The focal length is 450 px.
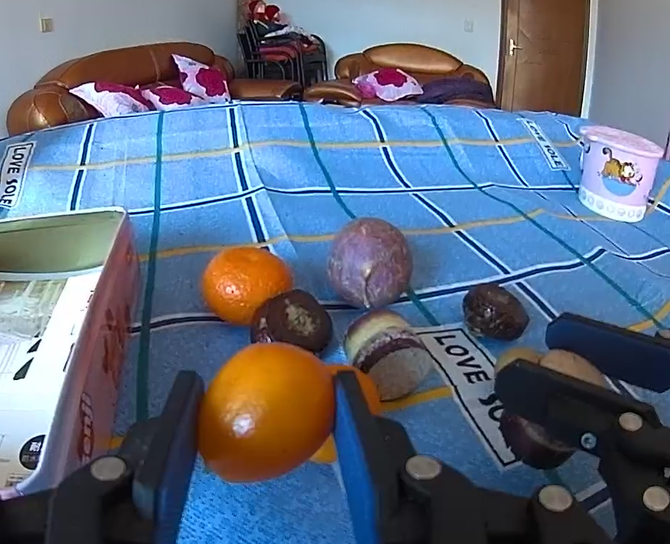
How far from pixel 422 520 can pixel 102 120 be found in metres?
0.48

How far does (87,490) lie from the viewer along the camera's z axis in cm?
6.5

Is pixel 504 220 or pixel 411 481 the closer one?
pixel 411 481

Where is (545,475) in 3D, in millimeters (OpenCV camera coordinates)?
(89, 82, 156)

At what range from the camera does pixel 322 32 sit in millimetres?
3972

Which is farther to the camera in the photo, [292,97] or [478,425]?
[292,97]

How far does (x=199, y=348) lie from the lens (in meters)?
0.21

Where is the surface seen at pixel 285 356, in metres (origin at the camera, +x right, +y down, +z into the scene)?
(-0.012, 0.021, 0.111)

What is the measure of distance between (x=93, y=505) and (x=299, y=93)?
377.3 centimetres

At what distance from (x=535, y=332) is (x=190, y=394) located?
0.677 feet

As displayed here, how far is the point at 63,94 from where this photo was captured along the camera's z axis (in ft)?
6.40

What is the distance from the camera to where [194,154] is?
0.41m

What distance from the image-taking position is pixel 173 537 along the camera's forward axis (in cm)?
7.3

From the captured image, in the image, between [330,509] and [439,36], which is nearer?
[330,509]

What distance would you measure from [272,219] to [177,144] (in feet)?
0.53

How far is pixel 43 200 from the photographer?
0.34 metres

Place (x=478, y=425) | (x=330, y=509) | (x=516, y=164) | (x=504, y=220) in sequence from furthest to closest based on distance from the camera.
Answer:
(x=516, y=164), (x=504, y=220), (x=478, y=425), (x=330, y=509)

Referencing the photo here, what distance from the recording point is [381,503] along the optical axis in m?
0.07

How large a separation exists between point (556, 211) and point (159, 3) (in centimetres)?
356.9

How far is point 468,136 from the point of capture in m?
0.50

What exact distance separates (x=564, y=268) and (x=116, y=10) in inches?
130.26

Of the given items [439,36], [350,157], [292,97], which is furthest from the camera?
[439,36]

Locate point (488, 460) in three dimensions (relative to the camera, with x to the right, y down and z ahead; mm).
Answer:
(65, 76, 165)
